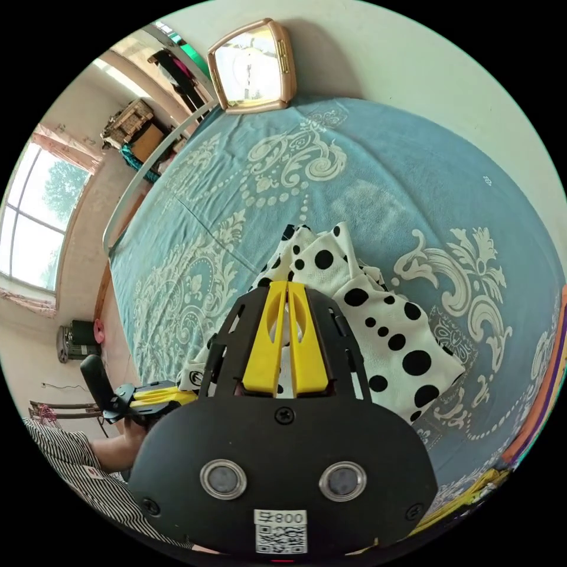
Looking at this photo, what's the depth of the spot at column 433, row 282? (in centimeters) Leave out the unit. 19.1
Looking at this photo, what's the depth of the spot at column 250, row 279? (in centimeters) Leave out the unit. 29.5
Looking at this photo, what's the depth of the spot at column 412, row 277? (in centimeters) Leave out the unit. 20.6
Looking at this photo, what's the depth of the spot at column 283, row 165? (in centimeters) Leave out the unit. 32.7
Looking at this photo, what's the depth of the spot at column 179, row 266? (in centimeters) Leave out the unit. 37.8
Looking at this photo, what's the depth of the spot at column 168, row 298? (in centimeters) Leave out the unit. 37.2
